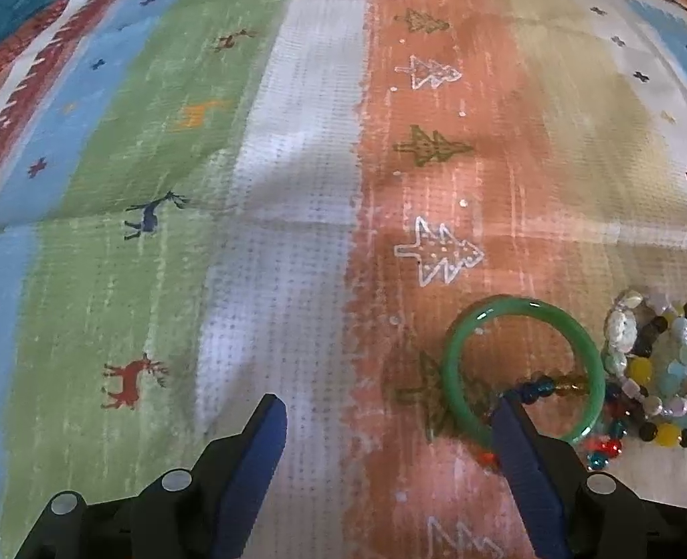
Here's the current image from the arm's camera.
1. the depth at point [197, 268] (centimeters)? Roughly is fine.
Approx. 18 cm.
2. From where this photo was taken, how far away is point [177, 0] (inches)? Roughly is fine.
Approx. 12 in.
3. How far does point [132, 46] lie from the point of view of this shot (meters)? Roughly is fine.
Approx. 0.28 m.
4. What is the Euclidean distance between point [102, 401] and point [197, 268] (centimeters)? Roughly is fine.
Approx. 8 cm.
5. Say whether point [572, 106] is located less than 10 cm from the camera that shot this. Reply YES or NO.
NO.
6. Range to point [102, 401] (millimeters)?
Approx. 159 mm.
